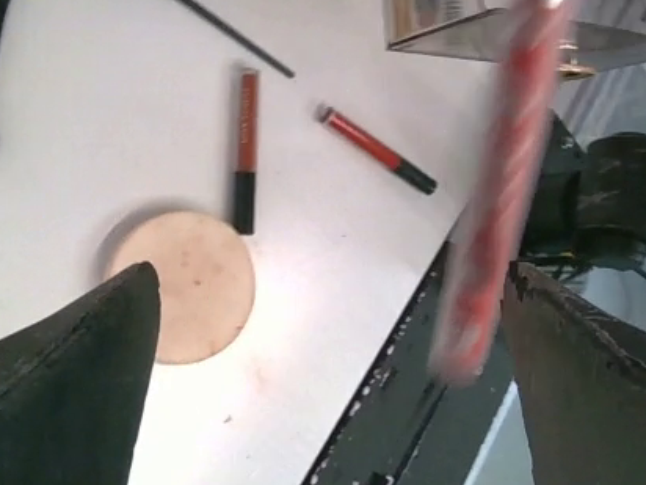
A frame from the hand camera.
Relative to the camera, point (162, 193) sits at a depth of 393 mm.
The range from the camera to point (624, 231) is 428 mm.
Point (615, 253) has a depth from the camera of 445 mm.
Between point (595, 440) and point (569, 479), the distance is 14 mm.
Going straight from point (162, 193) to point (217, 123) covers 57 mm.
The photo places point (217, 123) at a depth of 412 mm.
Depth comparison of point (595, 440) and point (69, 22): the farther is point (69, 22).
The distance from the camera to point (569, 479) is 108 mm.
